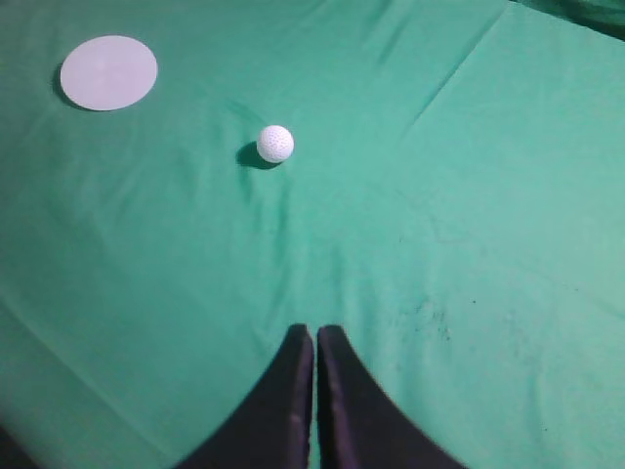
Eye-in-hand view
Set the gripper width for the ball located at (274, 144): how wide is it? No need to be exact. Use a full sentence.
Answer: Width-wise, the ball located at (274, 144) comes in at 4 centimeters.
